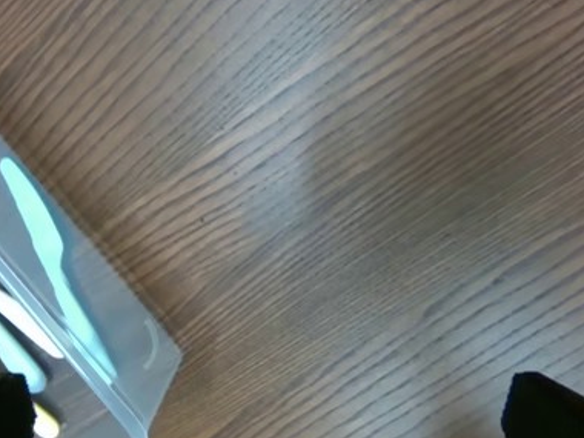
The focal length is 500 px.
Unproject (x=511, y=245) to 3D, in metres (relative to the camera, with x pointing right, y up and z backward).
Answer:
(0.130, -0.015, -0.305)

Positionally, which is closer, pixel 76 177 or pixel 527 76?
pixel 527 76

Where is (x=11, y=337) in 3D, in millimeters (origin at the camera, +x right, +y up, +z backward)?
(-208, -88, -356)

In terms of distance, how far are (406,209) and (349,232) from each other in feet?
0.122

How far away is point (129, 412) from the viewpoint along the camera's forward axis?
0.262 m

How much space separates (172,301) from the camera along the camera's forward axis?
1.122ft

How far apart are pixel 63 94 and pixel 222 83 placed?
4.21 inches

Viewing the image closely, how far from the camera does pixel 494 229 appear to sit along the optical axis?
11.96 inches

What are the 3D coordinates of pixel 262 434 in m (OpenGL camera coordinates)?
(-0.022, -0.155, -0.359)

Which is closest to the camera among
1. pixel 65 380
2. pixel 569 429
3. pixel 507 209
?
pixel 569 429

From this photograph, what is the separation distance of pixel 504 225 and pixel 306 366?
0.156 metres

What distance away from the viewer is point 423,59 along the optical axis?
0.284 metres

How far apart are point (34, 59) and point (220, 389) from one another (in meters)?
0.257

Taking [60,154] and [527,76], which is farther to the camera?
[60,154]

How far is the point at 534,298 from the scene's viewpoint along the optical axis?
1.021 feet

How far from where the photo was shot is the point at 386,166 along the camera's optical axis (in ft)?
0.990

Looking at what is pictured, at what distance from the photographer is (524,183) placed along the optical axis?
29.5 centimetres

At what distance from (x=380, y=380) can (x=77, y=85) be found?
277mm

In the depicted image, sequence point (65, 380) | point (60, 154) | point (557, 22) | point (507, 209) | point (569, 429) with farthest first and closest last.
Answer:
1. point (65, 380)
2. point (60, 154)
3. point (507, 209)
4. point (557, 22)
5. point (569, 429)

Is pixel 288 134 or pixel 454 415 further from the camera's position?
pixel 454 415

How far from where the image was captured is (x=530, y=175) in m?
0.294

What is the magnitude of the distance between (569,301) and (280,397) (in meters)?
0.194

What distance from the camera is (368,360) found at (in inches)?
13.18
